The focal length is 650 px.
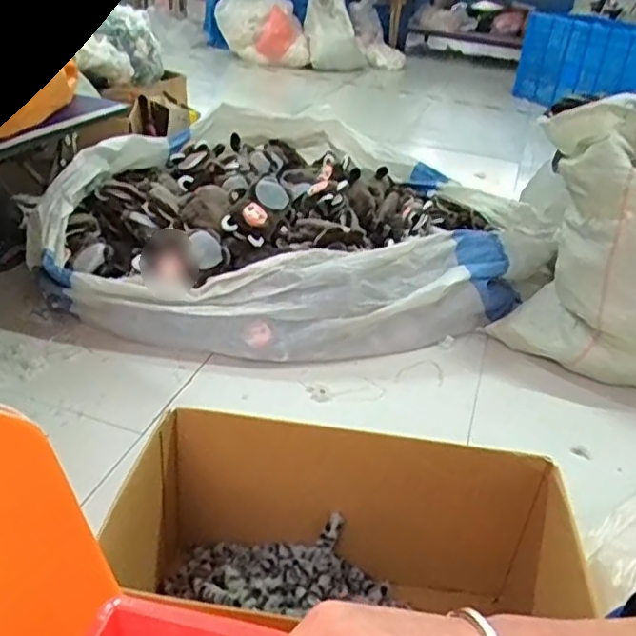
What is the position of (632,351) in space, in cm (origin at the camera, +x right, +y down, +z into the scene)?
(66.8, 7.2, 138.6)

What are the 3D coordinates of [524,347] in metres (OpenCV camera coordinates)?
(0.478, 0.067, 1.512)

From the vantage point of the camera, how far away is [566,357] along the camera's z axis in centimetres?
149.7

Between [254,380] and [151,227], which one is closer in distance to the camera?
[254,380]

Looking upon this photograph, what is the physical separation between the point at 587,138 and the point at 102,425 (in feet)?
3.62

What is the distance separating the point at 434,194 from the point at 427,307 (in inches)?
18.88

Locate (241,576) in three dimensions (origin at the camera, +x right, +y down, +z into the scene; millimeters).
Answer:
(-106, 358, 903)

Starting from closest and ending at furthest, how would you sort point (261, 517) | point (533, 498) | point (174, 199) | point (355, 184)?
point (533, 498), point (261, 517), point (174, 199), point (355, 184)

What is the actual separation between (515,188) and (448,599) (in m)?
1.86

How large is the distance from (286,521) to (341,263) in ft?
1.94

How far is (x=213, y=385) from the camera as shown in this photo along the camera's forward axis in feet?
4.40

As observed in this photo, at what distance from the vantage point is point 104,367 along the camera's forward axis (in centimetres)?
135.5

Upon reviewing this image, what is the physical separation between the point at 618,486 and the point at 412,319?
1.749ft

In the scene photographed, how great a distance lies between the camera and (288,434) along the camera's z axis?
88.3 cm

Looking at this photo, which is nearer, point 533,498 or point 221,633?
point 221,633

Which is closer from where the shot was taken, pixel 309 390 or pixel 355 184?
pixel 309 390

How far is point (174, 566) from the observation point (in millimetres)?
974

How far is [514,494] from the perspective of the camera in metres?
0.88

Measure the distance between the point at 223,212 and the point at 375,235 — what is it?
37.6 cm

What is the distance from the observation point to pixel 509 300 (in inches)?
62.22

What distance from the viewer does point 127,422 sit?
4.099 ft

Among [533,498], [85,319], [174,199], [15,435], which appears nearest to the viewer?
[15,435]

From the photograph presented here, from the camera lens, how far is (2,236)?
5.279ft
